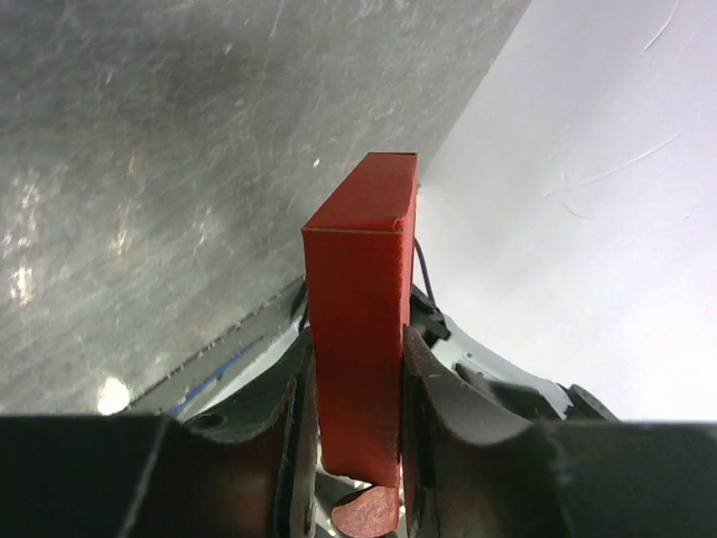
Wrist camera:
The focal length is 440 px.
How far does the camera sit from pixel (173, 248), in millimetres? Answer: Approximately 195 mm.
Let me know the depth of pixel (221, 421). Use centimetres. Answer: I'd estimate 6.4 cm.
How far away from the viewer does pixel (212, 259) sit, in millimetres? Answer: Looks like 237 mm.
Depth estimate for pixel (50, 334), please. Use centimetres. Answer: 15.9 cm from the camera.
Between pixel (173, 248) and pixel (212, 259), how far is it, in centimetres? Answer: About 4.2 cm.
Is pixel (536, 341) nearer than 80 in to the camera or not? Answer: yes
